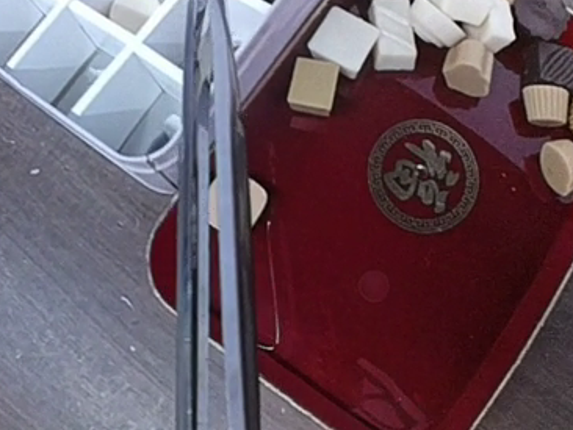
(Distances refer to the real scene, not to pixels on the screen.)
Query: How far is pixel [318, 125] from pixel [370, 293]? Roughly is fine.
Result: approximately 3 in
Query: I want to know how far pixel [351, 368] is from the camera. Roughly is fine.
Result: approximately 9 in
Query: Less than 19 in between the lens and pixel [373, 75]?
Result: yes
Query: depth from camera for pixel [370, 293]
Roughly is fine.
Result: approximately 9 in
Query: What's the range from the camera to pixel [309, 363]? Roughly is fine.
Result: approximately 9 in
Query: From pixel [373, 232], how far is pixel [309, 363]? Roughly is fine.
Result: approximately 3 in
